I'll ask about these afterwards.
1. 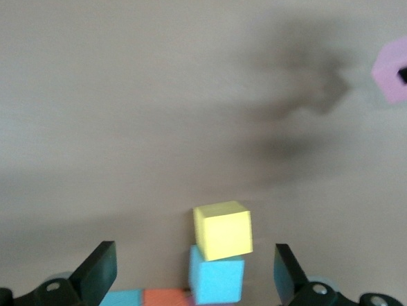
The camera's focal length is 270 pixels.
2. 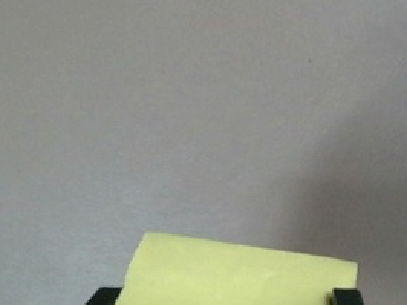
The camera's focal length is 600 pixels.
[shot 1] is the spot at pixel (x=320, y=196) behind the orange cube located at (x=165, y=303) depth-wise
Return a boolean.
true
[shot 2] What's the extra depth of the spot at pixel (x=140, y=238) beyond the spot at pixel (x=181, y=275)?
approximately 5.5 inches
